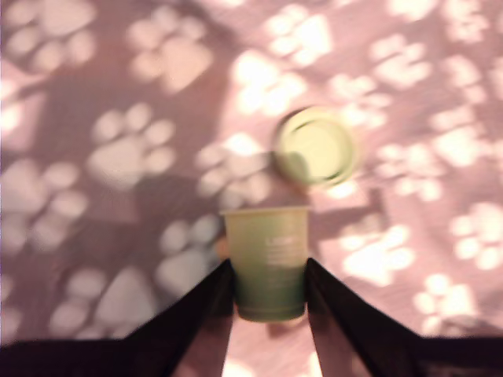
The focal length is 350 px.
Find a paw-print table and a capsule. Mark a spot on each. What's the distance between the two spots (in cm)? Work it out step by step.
Paw-print table: at (118, 78), depth ≈ 14.3 cm
Capsule: at (268, 263), depth ≈ 11.1 cm
Difference across the image ≈ 9.0 cm
Depth difference = 14.3 - 11.1 = 3.2 cm
Total distance = √(difference across the image² + depth difference²) = √(9.0² + 3.2²) = 9.6 cm
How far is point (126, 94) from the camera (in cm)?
14.3
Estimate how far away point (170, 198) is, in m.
0.14
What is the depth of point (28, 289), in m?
0.12
